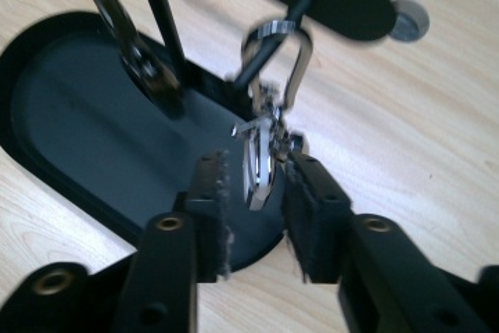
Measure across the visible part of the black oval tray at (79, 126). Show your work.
Physical size ≈ 29.7 cm
Opposite edges: (12, 45), (280, 237)
Size in pixels = sqrt((280 - 12)^2 + (237 - 45)^2) = 330 px
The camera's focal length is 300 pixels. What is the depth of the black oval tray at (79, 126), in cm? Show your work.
Distance from the camera = focal length * physical size / size in pixels = 300 * 29.7 / 330 = 27.0 cm
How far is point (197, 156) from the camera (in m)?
0.28
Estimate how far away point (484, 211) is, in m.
0.26
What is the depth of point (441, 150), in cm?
27.3
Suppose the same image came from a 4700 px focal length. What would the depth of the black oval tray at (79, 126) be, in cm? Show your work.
Distance from the camera = focal length * physical size / size in pixels = 4700 * 29.7 / 330 = 423.0 cm
